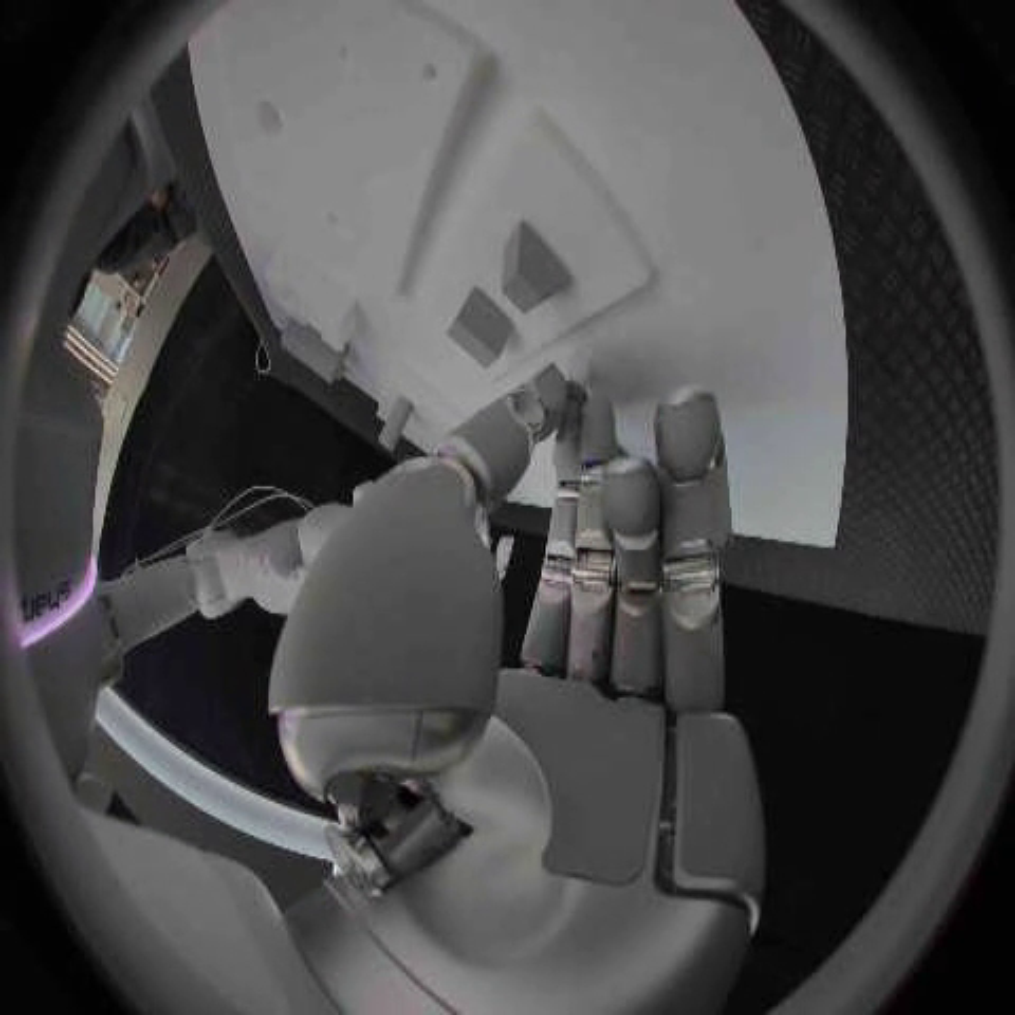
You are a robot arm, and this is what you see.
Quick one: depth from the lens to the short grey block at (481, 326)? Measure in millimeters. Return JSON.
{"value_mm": 100}
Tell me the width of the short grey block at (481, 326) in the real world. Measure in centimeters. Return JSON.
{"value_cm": 2.1}
